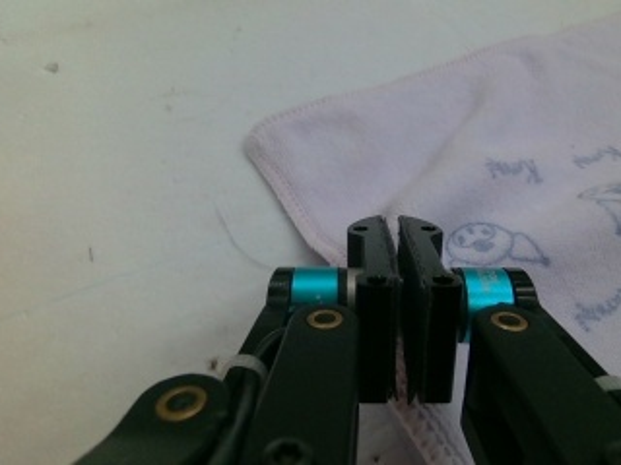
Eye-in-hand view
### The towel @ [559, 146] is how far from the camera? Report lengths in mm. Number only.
173

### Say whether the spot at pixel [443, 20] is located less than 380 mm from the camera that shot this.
Yes.

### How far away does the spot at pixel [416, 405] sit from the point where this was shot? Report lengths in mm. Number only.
94

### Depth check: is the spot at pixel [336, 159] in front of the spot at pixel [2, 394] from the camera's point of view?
No.

